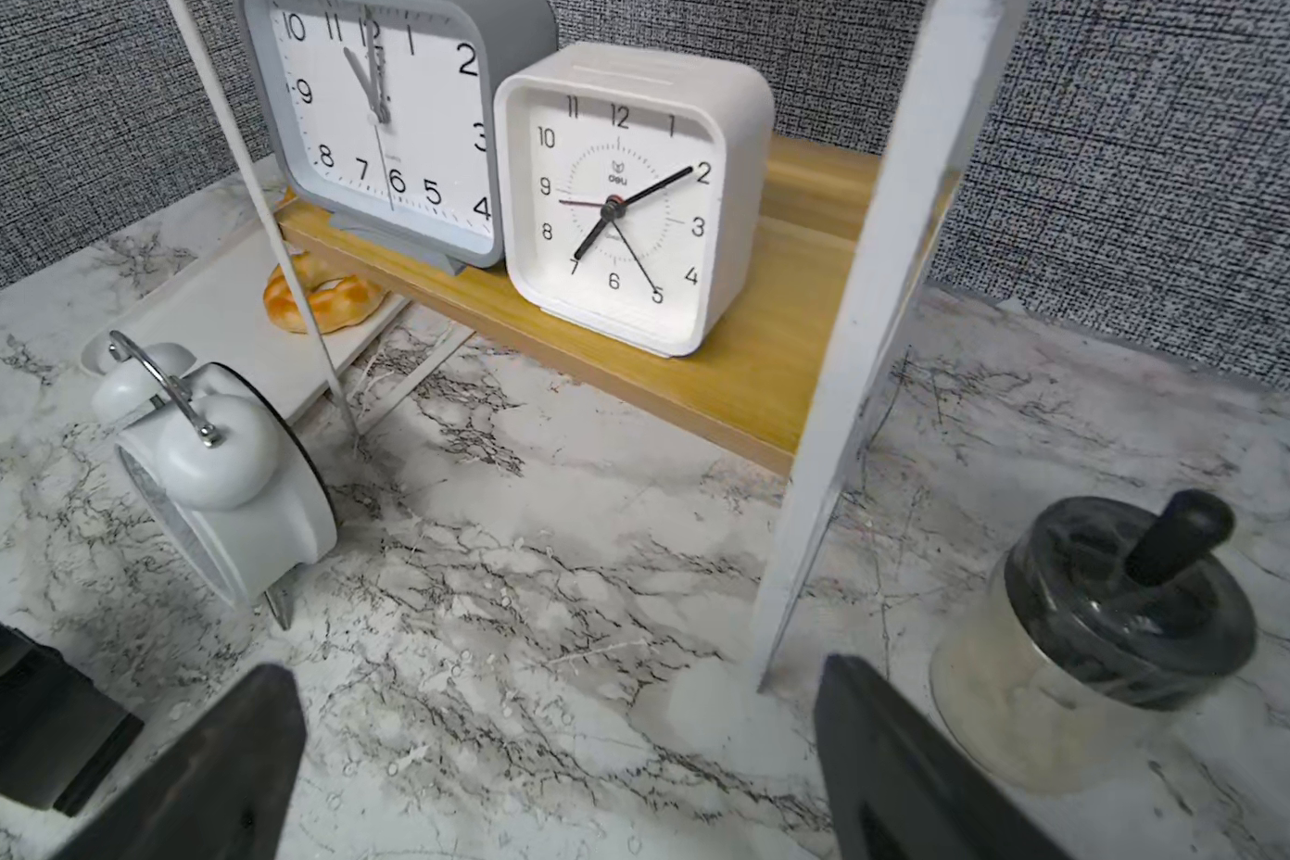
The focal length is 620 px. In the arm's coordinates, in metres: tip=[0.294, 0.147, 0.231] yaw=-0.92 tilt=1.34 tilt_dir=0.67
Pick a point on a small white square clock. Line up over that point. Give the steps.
Small white square clock: at (633, 134)
Where the gripper would land: below the image
Error right in the image ≈ 0.024 m
Error up in the image ≈ 0.158 m
Image right, in the arm's axes = (cos(yaw), sin(yaw)) = (cos(-0.92), sin(-0.92)) = (0.606, -0.796)
Image up, in the arm's axes = (-sin(yaw), cos(yaw)) = (0.796, 0.606)
Move = error right · image right + error up · image up = 0.024 · (0.606, -0.796) + 0.158 · (0.796, 0.606) = (0.140, 0.077) m
Goal = tip + move = (0.294, 0.147) + (0.140, 0.077) = (0.434, 0.224) m
Length of the move = √(0.140² + 0.077²) = 0.160 m
Lined up to begin with (within 0.02 m)? 0.160 ≥ 0.02, so no
